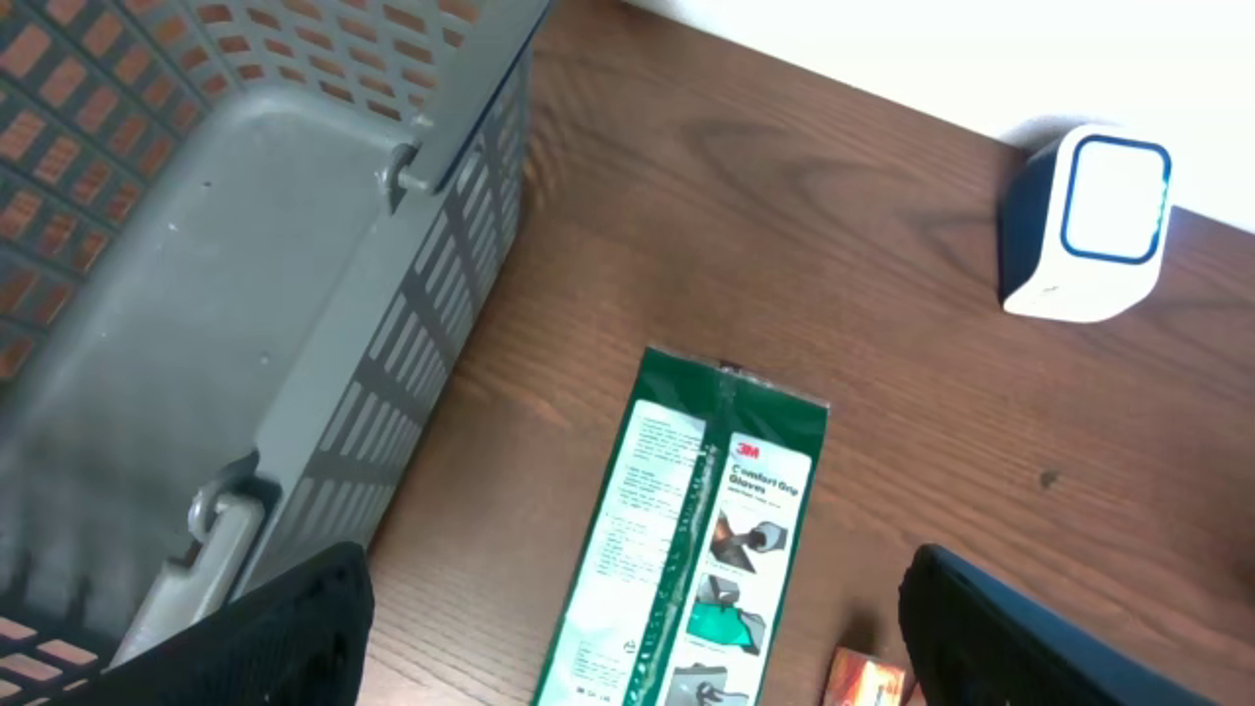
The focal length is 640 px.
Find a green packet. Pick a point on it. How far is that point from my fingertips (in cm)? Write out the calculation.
Where the fingertips would meet: at (625, 579), depth ≈ 9.5 cm
Green packet: at (669, 620), depth ≈ 40.4 cm
Forward = object depth - fingertip depth = 40.4 - 9.5 = 30.9 cm
Right of the fingertips ≈ 2.5 cm
Down from the fingertips ≈ 13.6 cm
Total distance = sqrt(forward^2 + right^2 + down^2) = sqrt(30.9^2 + 2.5^2 + 13.6^2) = 33.9 cm
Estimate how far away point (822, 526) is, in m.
0.439
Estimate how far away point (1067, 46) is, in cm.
43.8
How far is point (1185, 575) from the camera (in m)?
0.454
